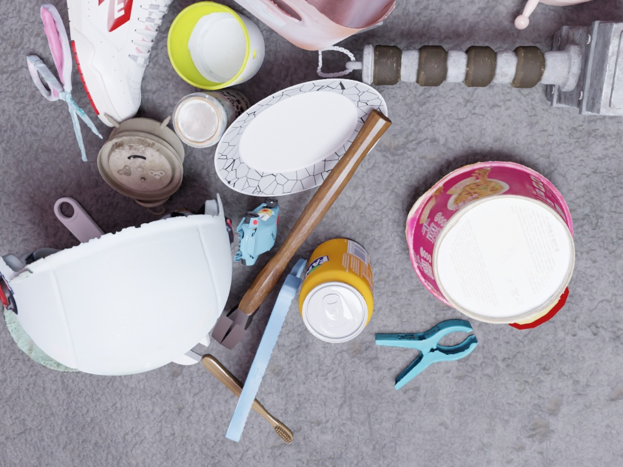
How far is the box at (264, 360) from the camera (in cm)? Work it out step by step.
Endpoints: (301, 259), (231, 439)
Real span ~ 23.1 cm
Apparent span = sqrt((301 - 231)**2 + (439 - 259)**2) = 193 px
Focal length ~ 600 px
Depth = focal length * real span / apparent span = 600 * 23.1 / 193 = 71.8 cm
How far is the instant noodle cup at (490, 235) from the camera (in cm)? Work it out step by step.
Endpoints: (406, 242), (574, 244)
Real span ~ 17.7 cm
Apparent span = sqrt((574 - 406)**2 + (244 - 242)**2) = 168 px
Depth = focal length * real span / apparent span = 600 * 17.7 / 168 = 63.2 cm
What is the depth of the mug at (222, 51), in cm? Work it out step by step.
Endpoints: (167, 45), (264, 45)
Real span ~ 10.3 cm
Apparent span = 264 - 167 = 97 px
Depth = focal length * real span / apparent span = 600 * 10.3 / 97 = 63.7 cm
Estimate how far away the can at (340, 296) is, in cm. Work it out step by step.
Endpoints: (335, 238), (335, 342)
Real span ~ 11.8 cm
Apparent span = 342 - 238 = 104 px
Depth = focal length * real span / apparent span = 600 * 11.8 / 104 = 68.1 cm
